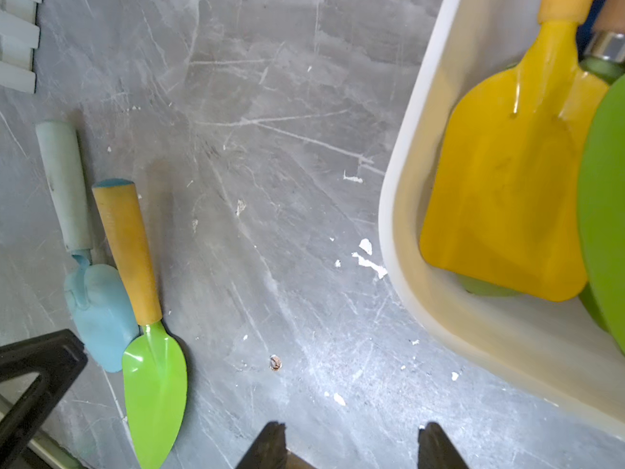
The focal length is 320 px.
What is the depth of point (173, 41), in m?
0.237
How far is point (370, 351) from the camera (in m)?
0.200
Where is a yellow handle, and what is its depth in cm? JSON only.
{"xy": [114, 193], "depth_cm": 22.1}
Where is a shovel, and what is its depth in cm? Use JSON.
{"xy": [95, 293], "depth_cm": 26.4}
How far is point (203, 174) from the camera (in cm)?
23.6
